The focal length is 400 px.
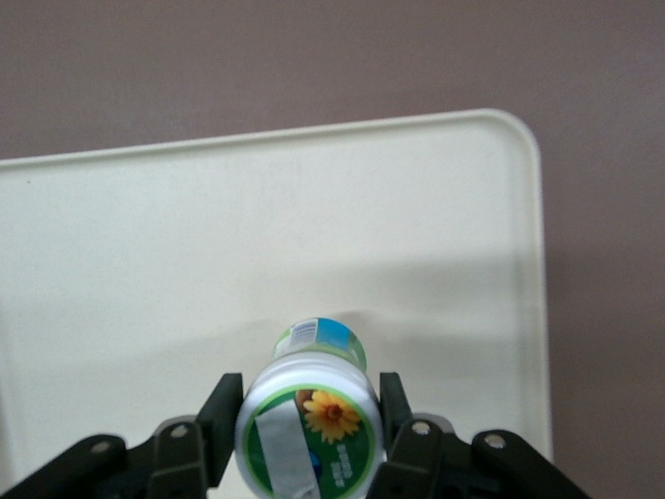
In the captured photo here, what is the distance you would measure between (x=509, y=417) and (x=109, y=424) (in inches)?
10.96

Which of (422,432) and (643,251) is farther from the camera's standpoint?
(643,251)

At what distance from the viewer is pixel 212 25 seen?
9.88 inches

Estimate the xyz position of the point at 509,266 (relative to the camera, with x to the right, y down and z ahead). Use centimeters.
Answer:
(11.3, 1.1, 26.1)

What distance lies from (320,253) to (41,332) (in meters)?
0.20

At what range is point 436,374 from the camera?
27.1 centimetres

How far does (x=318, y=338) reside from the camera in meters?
0.18

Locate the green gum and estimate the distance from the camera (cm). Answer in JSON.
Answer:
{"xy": [310, 422], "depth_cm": 13.6}

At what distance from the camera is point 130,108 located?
257 mm

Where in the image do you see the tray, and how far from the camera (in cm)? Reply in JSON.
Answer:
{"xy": [156, 239], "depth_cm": 26.5}

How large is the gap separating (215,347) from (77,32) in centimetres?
22.2

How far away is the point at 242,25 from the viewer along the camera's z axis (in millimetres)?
251

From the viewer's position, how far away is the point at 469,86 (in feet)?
0.82

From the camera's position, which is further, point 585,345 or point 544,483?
point 585,345

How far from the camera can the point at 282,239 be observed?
263mm

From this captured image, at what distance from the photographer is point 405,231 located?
0.855ft

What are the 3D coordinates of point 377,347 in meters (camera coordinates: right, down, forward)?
(0.027, 0.066, 0.270)

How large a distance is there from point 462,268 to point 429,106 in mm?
106

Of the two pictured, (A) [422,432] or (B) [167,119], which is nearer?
(A) [422,432]
